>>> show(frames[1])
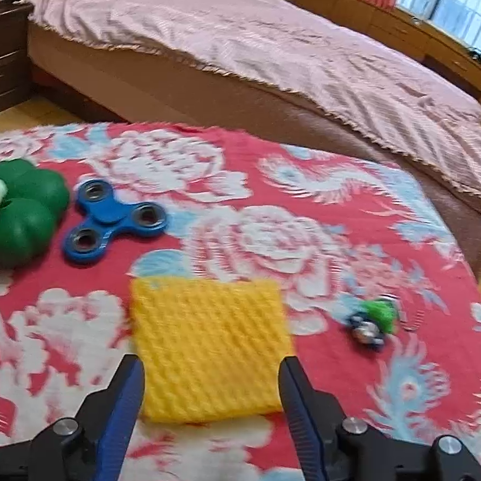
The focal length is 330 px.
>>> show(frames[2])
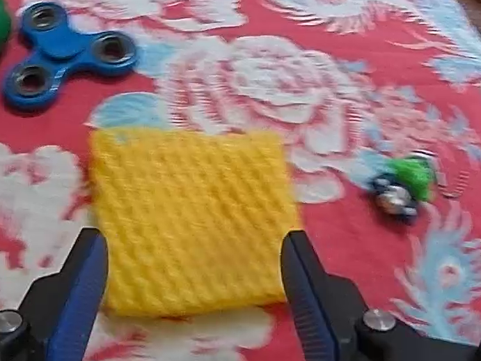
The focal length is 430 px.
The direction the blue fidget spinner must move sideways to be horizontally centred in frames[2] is right.
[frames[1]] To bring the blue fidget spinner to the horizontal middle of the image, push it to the right.
